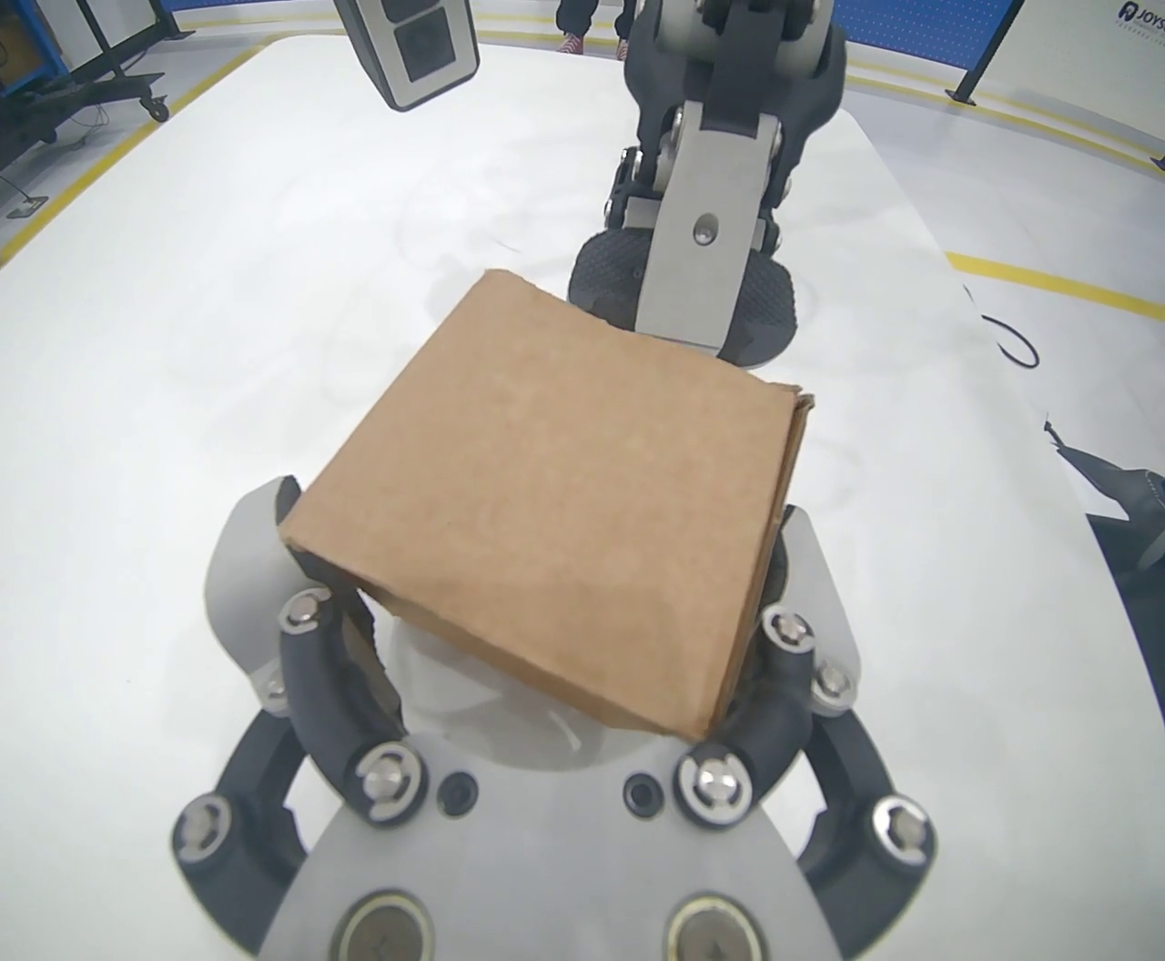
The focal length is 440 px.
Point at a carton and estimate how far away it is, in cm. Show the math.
Pixel: (555, 511)
Endpoints: (363, 420), (764, 580)
Size in the image = sqrt((764 - 363)^2 + (580 - 420)^2) = 432 px
Real size ≈ 8.7 cm
Distance from the camera = focal length * real size / size in the image = 440 * 8.7 / 432 = 8.9 cm
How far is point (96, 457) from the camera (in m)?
0.168
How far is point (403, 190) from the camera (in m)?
0.275
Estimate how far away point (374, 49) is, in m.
0.121
